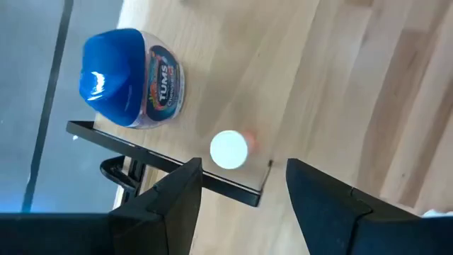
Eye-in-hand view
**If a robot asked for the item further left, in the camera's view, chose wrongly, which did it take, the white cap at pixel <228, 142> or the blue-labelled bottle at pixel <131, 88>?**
the white cap

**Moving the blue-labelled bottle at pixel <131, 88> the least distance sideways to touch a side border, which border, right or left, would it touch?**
left

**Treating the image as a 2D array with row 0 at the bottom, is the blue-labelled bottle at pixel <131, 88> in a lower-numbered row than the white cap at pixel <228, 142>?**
no

